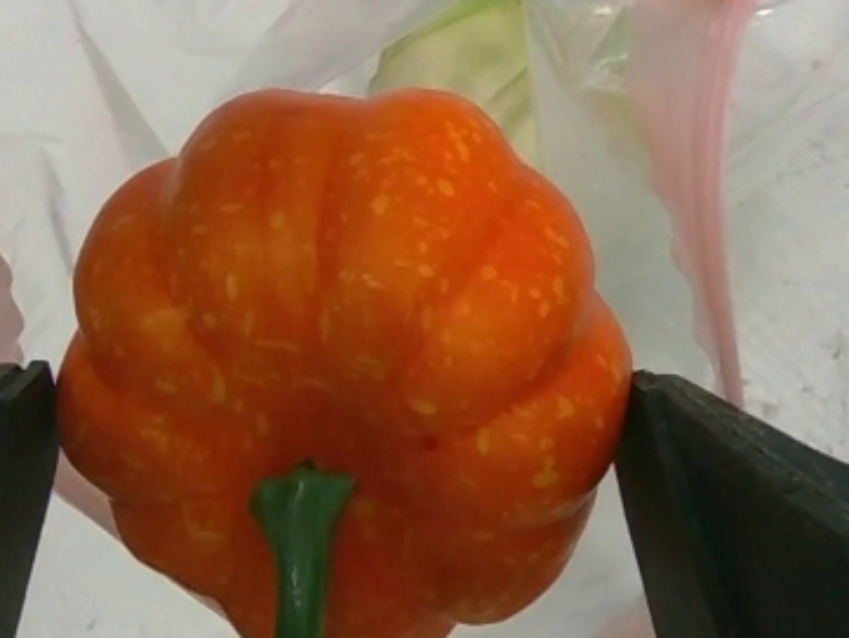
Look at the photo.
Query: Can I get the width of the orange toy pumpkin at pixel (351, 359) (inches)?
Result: 2.9 in
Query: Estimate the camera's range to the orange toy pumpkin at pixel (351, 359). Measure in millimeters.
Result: 119 mm
